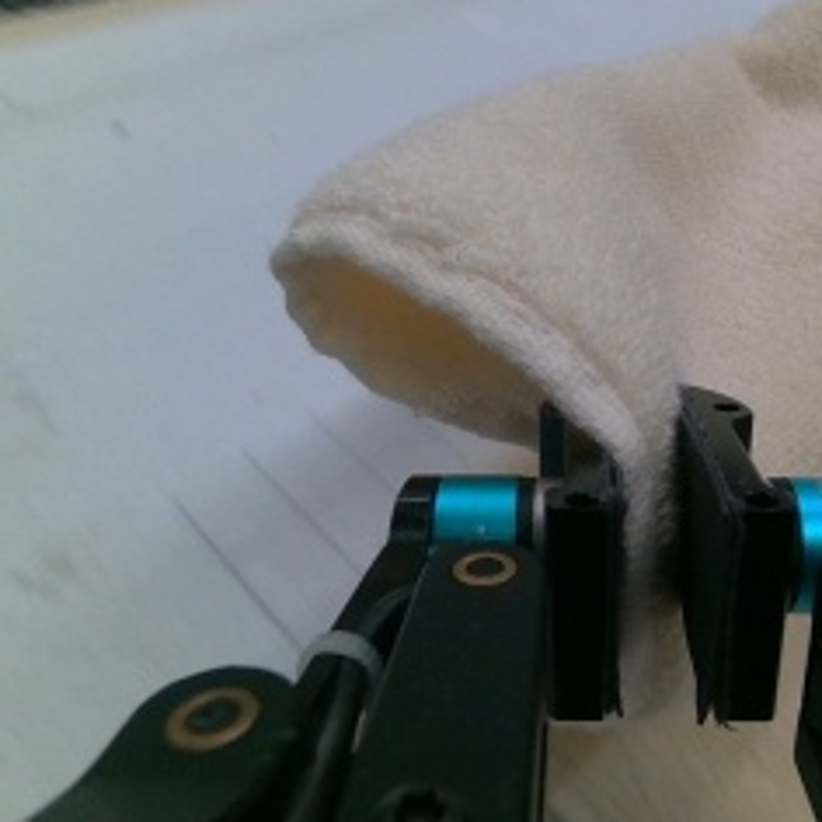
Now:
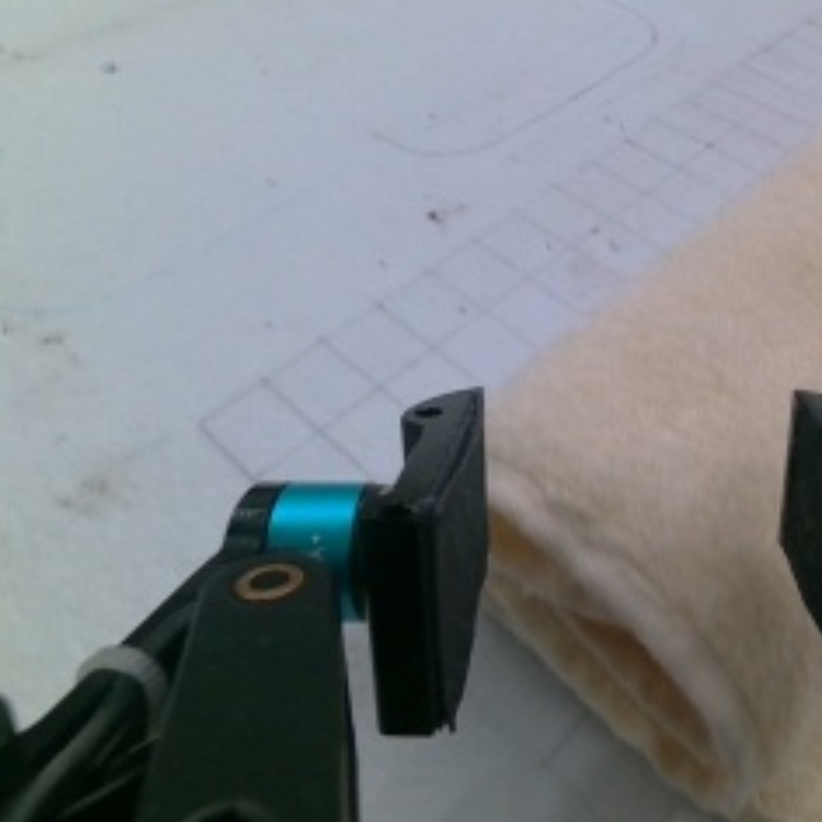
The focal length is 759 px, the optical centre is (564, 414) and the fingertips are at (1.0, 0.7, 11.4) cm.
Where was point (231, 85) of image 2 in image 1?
[241, 154]
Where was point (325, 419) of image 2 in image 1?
[305, 496]
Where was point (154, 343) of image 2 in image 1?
[134, 409]
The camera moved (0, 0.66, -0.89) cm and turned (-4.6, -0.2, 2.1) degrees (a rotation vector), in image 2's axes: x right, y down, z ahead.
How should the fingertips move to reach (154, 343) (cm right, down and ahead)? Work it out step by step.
Same point in image 1: (134, 409)
Lens distortion: small
Corrected for the turn = (134, 409) rotated by (4.6, 0.2, -2.1) degrees = (135, 364)
Disparity in y = 364 − 343 = 21 px
Pixels from centre = 364 − 414 = -50 px
Depth = (focal length × move down − pixels from centre × move ahead) ÷ disparity = (759 × 0.66 − (-50) × (-0.89)) ÷ 21 = (500.94 − 44.5) ÷ 21 = 456.44 ÷ 21 = 21.7 cm
Right of the camera = (x − centre x) × depth ÷ focal length = (154 − 564) × 21.7 ÷ 759 = -11.7 cm
Down from the camera = (y − centre y) × depth ÷ focal length = (343 − 414) × 21.7 ÷ 759 = -2.0 cm
Offset = (right, down, depth) − fingertips = (-11.7, -2.0, 21.7) − (1.0, 0.7, 11.4) = (-12.7, -2.7, 10.3) cm
Would the fingertips close on that exact spot? no
